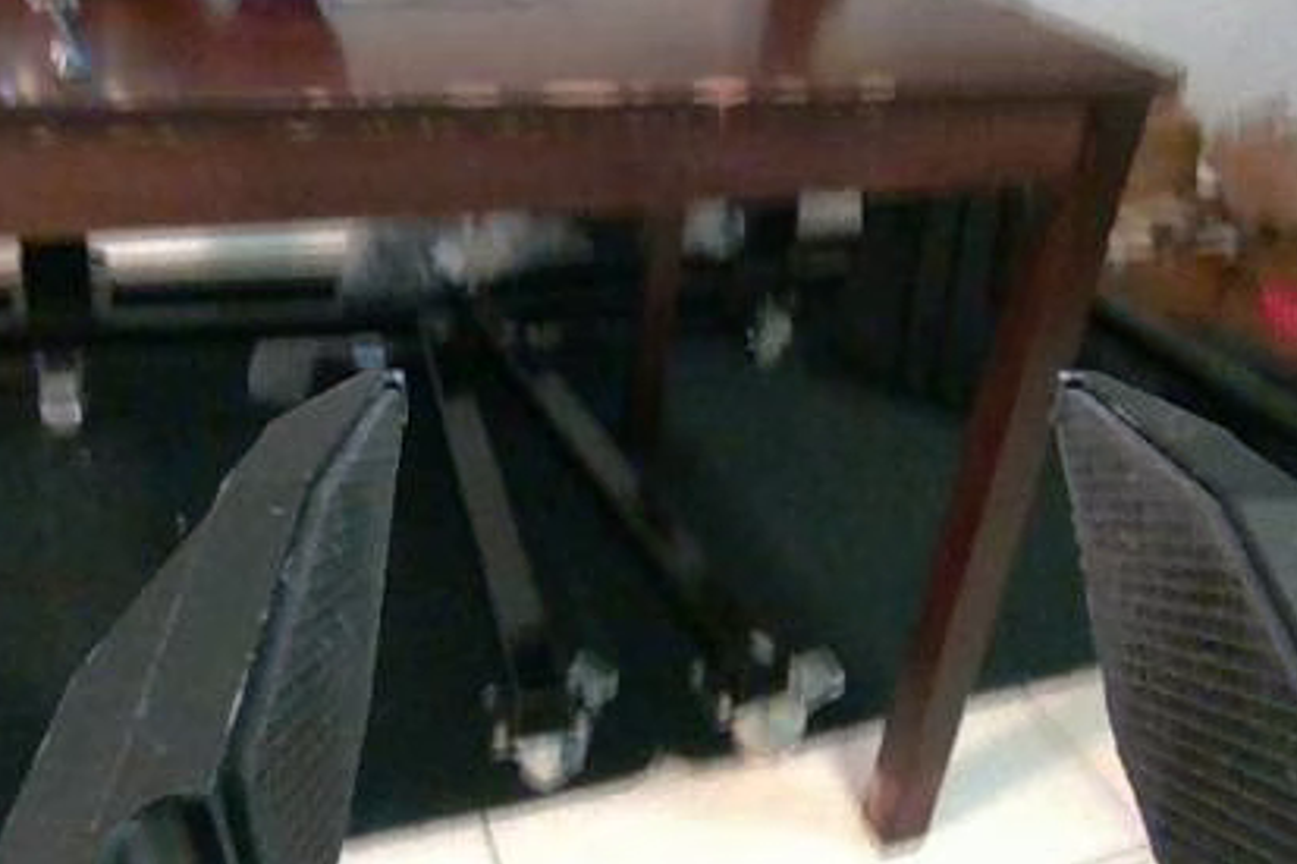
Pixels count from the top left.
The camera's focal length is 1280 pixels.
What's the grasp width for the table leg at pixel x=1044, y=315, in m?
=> about 0.046 m
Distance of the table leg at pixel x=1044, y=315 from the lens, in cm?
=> about 75.4 cm
